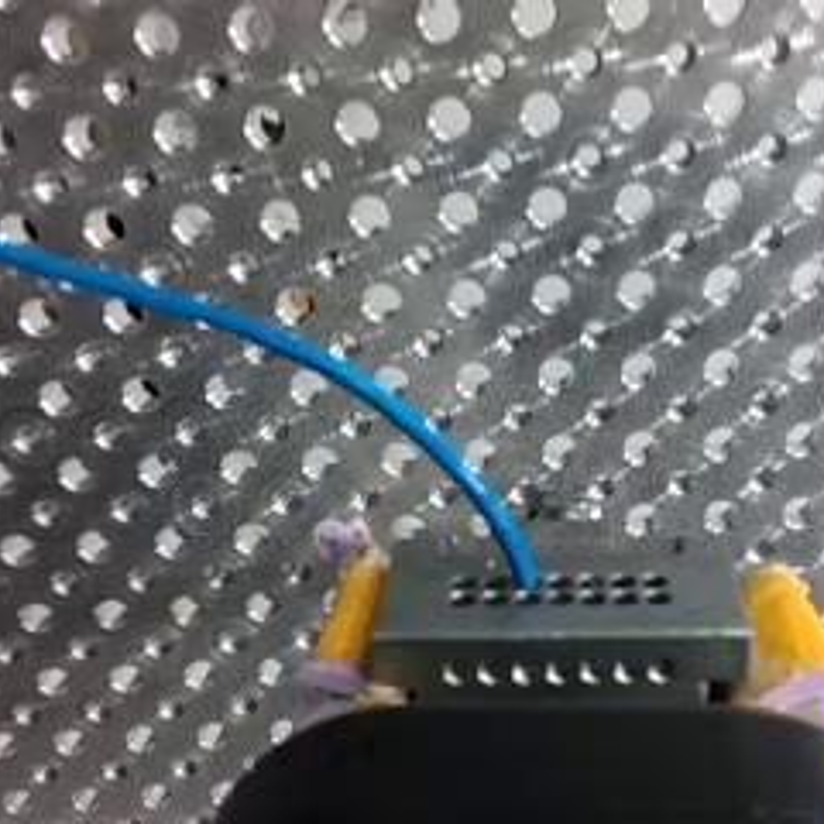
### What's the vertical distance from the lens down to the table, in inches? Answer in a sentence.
The camera is 9.3 inches above the table.

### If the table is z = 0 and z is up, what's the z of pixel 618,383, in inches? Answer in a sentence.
Relative to the table, the height of pixel 618,383 is 0.0 inches.

